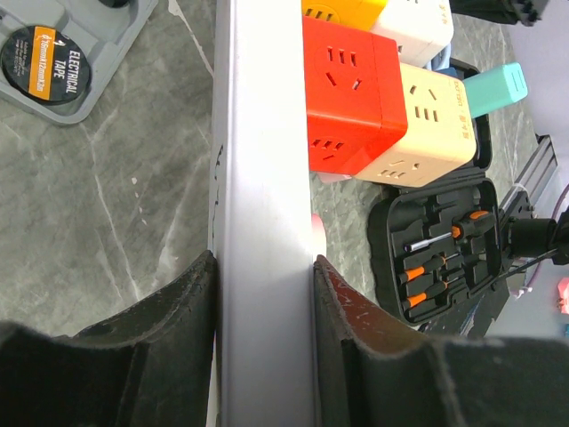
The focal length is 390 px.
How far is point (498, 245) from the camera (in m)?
0.536
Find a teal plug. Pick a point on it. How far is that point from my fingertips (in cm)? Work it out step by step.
Where the fingertips would meet: at (269, 261), depth ~ 14.9 cm
Teal plug: at (497, 88), depth ~ 25.0 cm
Ahead = object depth - fingertip depth = 25.0 - 14.9 = 10.1 cm
Right of the fingertips ~ 14.5 cm
Down from the fingertips ~ -10.1 cm
Distance = sqrt(ahead**2 + right**2 + down**2) = sqrt(10.1**2 + 14.5**2 + (-10.1)**2) = 20.4 cm
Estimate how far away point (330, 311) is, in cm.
9.0
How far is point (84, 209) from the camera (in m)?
0.247
